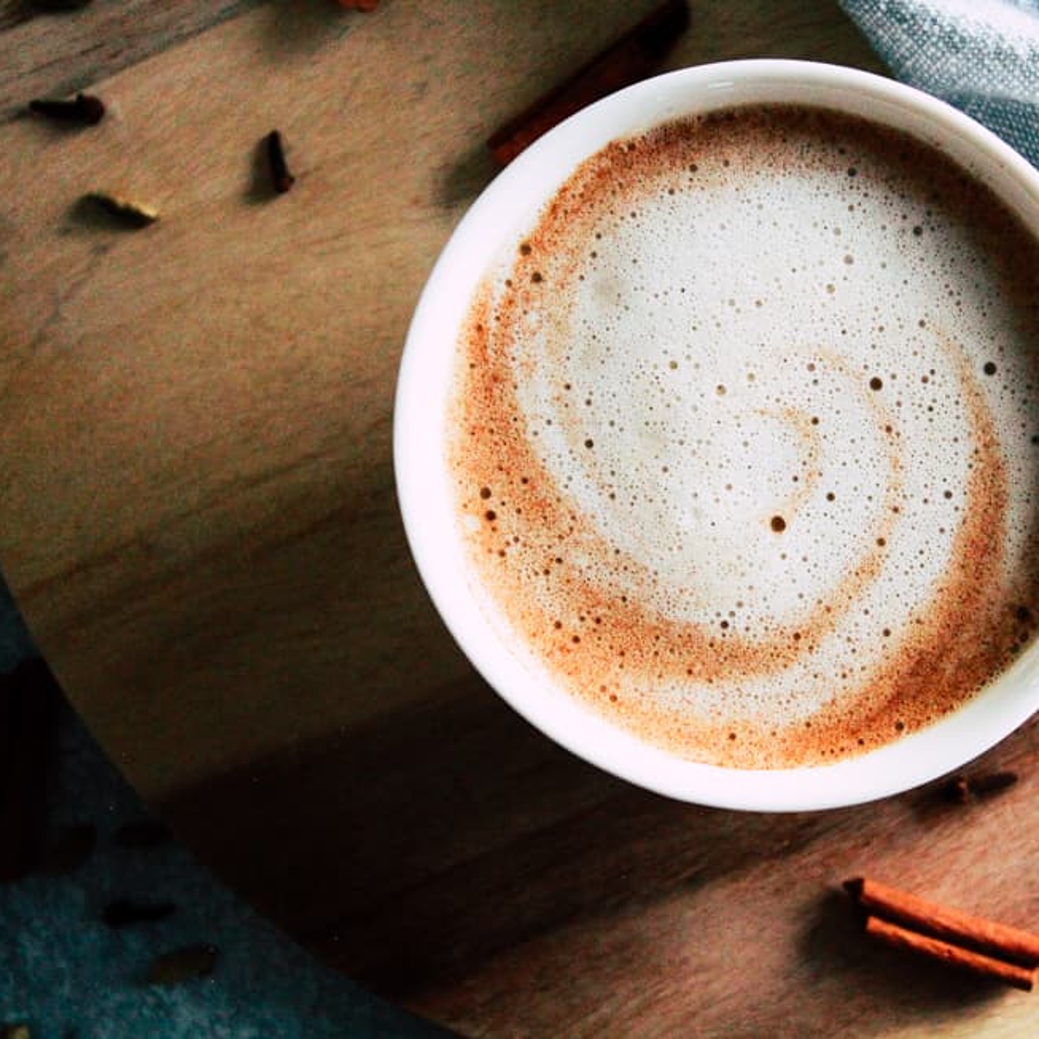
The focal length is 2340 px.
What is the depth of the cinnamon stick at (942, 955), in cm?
36.3
